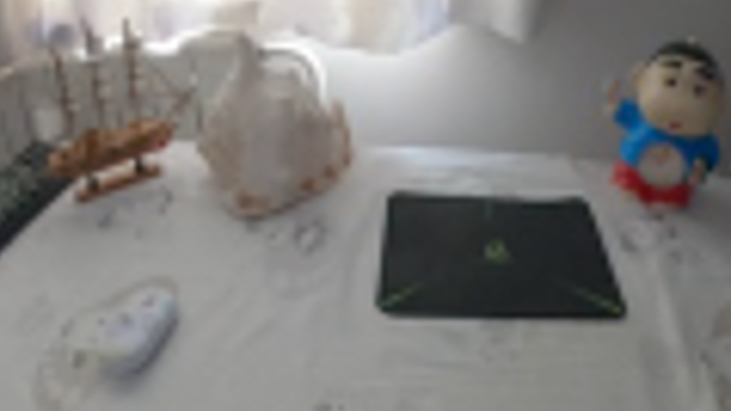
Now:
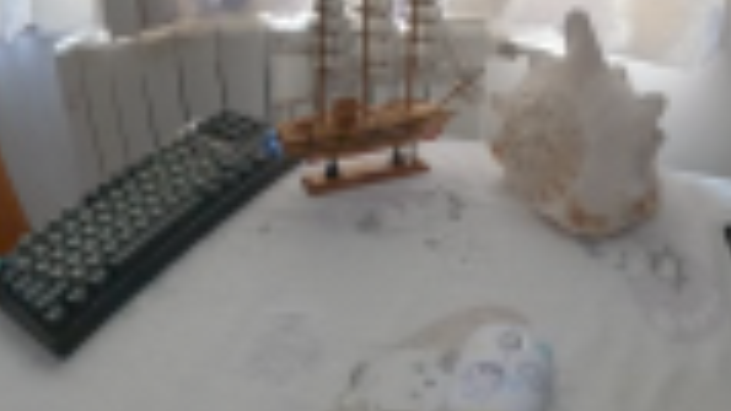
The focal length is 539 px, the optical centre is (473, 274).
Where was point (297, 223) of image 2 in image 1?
[64, 226]
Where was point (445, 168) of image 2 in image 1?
[174, 170]
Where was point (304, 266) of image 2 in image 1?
[57, 258]
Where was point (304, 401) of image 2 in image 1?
[36, 347]
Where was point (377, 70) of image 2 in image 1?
[109, 104]
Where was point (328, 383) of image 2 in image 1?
[50, 335]
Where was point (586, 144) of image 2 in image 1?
[244, 142]
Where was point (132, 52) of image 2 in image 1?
out of view
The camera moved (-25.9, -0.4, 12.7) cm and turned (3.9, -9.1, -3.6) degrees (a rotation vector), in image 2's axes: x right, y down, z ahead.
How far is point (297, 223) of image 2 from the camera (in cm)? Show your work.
In image 1: (64, 226)
Lens distortion: too large to triangulate
Depth ≈ 46.9 cm
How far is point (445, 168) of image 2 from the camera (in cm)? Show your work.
In image 1: (174, 170)
Lens distortion: too large to triangulate
Depth ≈ 57.6 cm
